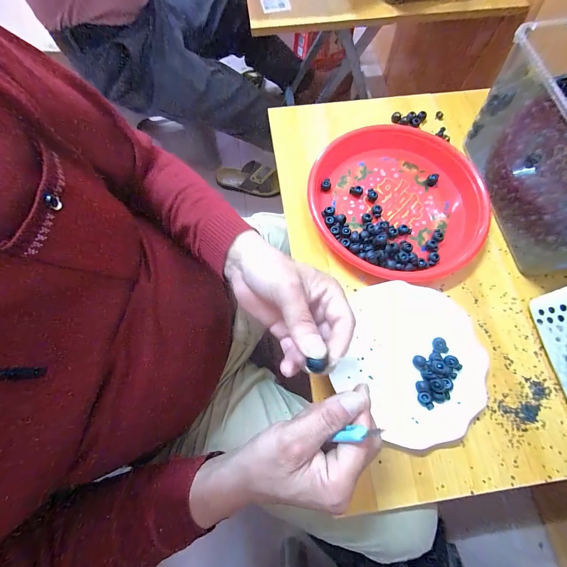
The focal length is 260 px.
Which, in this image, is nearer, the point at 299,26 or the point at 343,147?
the point at 343,147

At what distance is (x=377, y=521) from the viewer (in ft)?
1.003

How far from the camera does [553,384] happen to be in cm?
32.3

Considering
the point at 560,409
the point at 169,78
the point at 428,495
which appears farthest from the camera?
the point at 169,78

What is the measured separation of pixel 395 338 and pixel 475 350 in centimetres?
9.3

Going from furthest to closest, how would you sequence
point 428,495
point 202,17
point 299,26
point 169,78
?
point 202,17
point 169,78
point 299,26
point 428,495

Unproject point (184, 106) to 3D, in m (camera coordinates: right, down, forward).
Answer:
(-0.293, -0.525, 0.770)

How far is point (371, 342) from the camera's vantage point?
33.3 centimetres

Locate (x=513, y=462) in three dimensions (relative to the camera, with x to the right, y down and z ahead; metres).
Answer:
(0.263, 0.205, 0.297)

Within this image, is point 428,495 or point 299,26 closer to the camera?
point 428,495

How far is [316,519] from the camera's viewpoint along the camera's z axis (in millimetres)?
322

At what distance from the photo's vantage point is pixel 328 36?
0.849 meters

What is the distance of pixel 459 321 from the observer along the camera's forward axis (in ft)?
1.066

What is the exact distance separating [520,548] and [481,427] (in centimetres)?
67.4

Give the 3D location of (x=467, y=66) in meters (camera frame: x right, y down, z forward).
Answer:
(0.789, -0.931, 1.110)

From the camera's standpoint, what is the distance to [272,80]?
1.088 metres

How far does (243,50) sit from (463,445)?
131.2 cm

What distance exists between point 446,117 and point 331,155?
240 mm

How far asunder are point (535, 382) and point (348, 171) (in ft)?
1.246

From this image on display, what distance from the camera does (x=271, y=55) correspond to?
0.978 metres

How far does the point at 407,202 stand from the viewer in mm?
398

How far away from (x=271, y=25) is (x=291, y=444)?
2.475ft

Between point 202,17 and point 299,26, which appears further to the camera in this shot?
point 202,17
